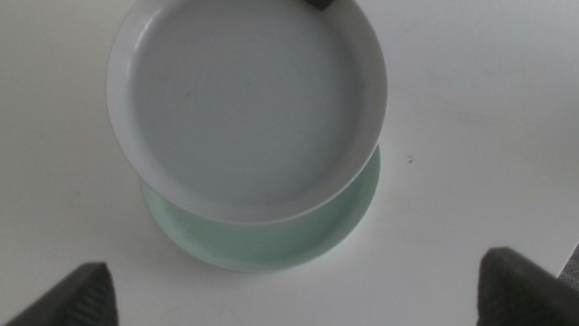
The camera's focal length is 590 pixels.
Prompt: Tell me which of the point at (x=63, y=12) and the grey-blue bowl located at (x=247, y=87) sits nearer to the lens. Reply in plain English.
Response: I'd say the grey-blue bowl located at (x=247, y=87).

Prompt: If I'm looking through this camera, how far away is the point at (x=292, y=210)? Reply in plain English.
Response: Its depth is about 370 millimetres.

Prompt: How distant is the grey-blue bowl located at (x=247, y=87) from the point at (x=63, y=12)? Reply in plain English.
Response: Best guess: 296 millimetres.

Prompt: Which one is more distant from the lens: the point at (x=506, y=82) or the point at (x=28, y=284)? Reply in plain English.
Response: The point at (x=506, y=82), it's more distant.

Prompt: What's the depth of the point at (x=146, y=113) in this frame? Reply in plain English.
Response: Around 389 millimetres.

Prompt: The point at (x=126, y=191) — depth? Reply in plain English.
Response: About 480 millimetres from the camera.

